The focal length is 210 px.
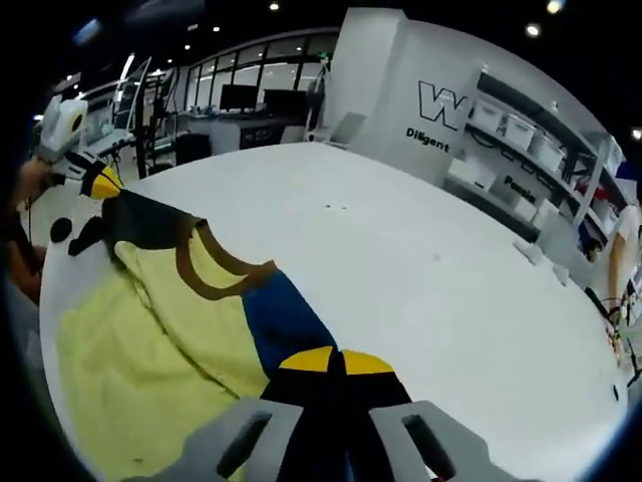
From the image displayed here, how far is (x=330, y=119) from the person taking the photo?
2.093 metres

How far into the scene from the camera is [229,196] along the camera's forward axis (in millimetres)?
376

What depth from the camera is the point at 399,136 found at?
2.139m

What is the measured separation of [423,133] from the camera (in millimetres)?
1990

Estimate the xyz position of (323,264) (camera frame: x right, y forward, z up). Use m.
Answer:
(-0.012, 0.280, -0.016)

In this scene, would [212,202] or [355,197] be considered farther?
[355,197]

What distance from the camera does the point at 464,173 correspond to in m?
1.531

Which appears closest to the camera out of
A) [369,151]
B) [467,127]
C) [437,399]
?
[437,399]

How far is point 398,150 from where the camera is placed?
2224 millimetres

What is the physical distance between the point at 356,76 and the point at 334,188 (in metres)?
2.197

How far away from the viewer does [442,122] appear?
5.965 feet

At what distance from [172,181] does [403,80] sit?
2.575 metres

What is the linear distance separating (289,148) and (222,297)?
2.564 ft

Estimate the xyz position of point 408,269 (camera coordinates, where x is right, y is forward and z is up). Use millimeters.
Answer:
(116, 310, -27)

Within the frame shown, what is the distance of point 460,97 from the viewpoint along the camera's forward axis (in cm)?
155.8

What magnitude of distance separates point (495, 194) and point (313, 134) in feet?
7.336

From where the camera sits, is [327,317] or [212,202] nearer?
[327,317]

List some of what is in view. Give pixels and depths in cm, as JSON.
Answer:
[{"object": "wall", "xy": [441, 95], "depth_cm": 165.9}]
